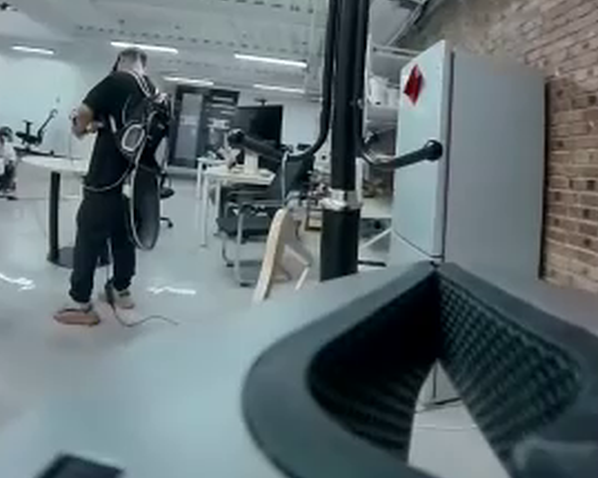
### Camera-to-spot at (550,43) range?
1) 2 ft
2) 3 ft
2

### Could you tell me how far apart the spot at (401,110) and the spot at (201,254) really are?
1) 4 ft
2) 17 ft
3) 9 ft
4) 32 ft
3

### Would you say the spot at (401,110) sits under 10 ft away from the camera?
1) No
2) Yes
2

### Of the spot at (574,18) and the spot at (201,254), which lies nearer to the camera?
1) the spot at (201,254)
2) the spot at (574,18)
2

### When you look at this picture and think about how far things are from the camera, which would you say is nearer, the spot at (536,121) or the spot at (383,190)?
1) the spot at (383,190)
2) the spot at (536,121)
2

